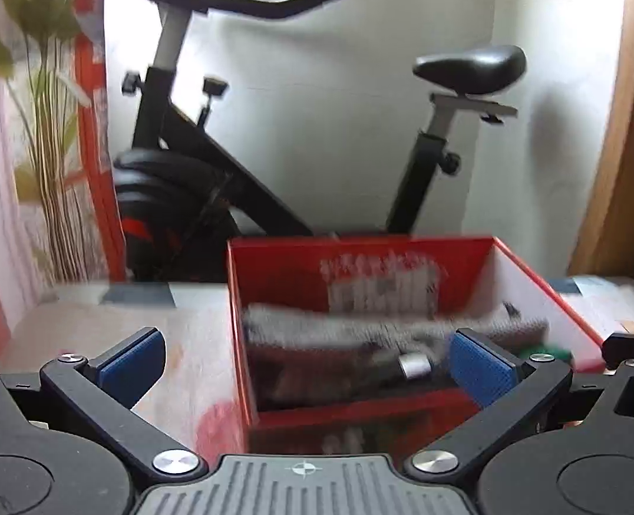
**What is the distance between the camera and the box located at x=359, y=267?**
18.2 inches.

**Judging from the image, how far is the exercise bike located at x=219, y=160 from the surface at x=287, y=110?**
12.4 inches.

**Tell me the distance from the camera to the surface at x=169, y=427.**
14.5 inches.

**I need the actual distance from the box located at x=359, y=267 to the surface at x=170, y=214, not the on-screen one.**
22.3 inches.

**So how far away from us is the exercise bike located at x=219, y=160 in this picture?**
34.4 inches.

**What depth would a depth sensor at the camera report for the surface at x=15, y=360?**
15.8 inches.

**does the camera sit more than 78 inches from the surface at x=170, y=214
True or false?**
False.

